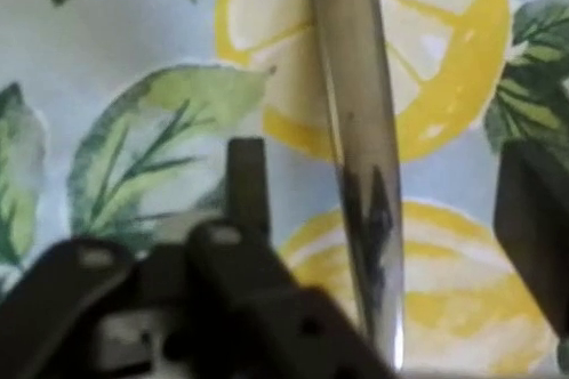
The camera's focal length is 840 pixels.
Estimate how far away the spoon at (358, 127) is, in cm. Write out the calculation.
Actual size ≈ 1.5 cm
Edge pixels: (330, 130), (395, 124)
Size in pixels = √((395 − 330)² + (130 − 124)²) = 65 px
Distance from the camera = focal length × actual size / size in pixels = 840 × 1.5 / 65 = 19.4 cm
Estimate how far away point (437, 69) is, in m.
0.203
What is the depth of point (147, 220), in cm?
18.4
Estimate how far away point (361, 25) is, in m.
0.191
